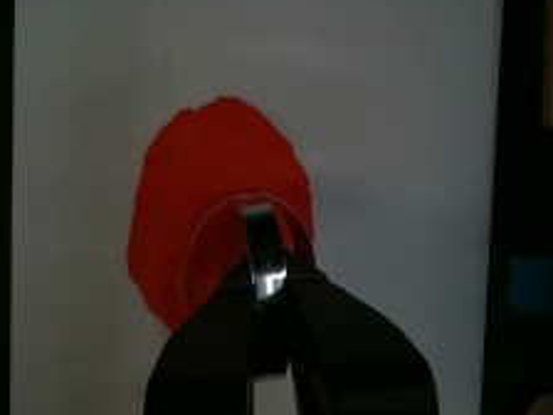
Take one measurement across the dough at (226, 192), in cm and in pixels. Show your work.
Physical size ≈ 10.2 cm
Opposite edges: (129, 246), (296, 155)
Size in the image = √((296 − 129)² + (246 − 155)²) = 190 px
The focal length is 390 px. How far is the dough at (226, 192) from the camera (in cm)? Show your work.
Depth = focal length × physical size ÷ size in the image = 390 × 10.2 ÷ 190 = 20.9 cm
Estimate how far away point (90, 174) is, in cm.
22.0
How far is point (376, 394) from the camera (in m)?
0.071
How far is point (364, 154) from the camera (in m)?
0.221
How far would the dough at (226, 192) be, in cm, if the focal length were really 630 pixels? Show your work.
Depth = focal length × physical size ÷ size in the image = 630 × 10.2 ÷ 190 = 33.8 cm
